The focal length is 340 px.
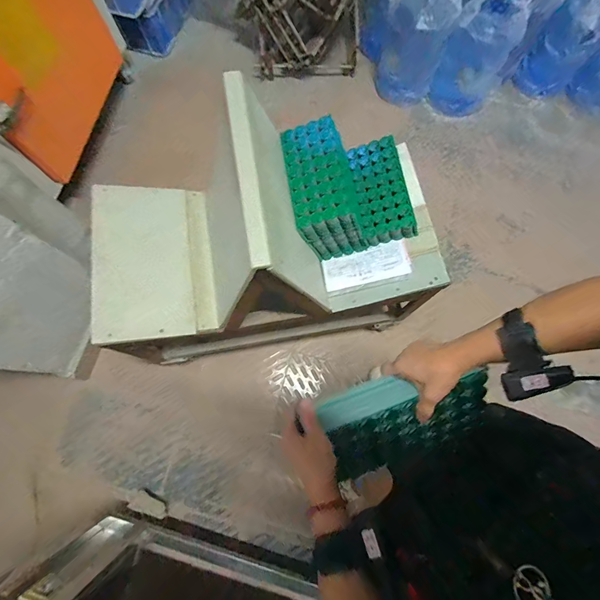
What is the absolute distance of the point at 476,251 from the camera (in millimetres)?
1404

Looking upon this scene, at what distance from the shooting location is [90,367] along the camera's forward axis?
118.7 cm

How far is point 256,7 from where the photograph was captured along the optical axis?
4.487 feet

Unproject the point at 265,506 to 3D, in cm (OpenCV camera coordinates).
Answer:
(-12.2, 72.7, 118.2)

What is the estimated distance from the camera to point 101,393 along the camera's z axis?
4.000ft

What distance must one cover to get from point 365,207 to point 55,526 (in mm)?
1489

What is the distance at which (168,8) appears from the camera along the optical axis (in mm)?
1530

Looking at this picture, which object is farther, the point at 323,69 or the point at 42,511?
the point at 323,69

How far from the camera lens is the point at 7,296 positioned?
2.795 ft

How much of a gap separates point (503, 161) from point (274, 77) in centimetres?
117.7

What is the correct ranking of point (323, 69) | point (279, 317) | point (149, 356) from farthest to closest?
point (323, 69) > point (149, 356) > point (279, 317)

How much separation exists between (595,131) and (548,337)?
194.9 centimetres

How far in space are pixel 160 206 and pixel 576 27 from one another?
179.2 centimetres

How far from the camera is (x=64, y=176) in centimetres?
125.1

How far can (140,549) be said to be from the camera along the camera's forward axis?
0.928 metres

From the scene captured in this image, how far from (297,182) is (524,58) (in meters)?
1.431

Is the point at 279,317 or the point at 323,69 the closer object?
the point at 279,317

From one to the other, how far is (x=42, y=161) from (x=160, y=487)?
1199 millimetres

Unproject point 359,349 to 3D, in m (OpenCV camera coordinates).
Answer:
(0.225, 0.187, 1.271)

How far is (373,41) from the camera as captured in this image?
62.65 inches

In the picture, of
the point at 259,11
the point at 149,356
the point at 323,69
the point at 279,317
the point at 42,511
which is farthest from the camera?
the point at 323,69

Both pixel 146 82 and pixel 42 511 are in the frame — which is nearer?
pixel 42 511

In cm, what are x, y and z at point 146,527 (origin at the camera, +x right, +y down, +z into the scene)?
(-44.7, 66.5, 97.9)
